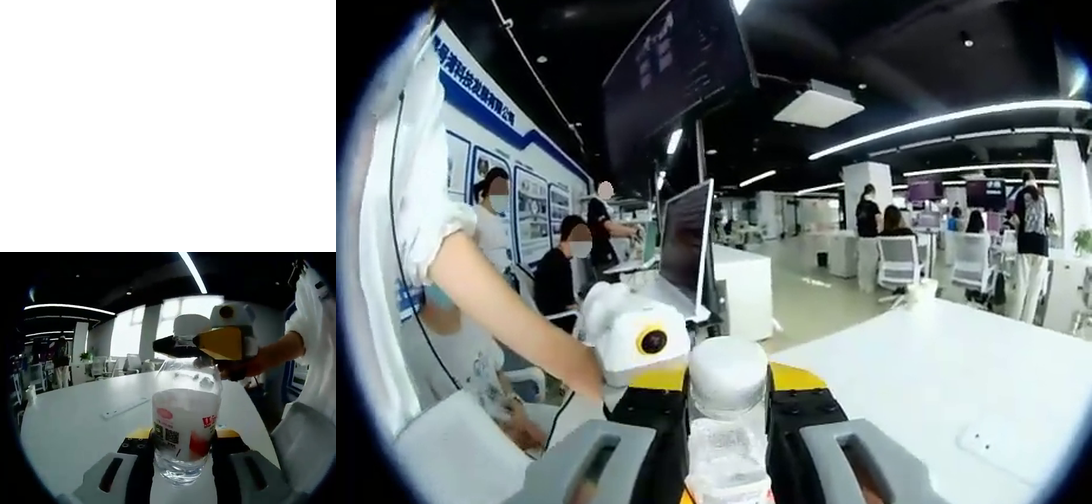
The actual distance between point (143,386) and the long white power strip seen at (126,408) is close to 36.0 centimeters.
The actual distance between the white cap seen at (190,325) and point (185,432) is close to 7.4 centimeters.
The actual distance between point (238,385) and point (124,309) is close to 440.6 centimeters.
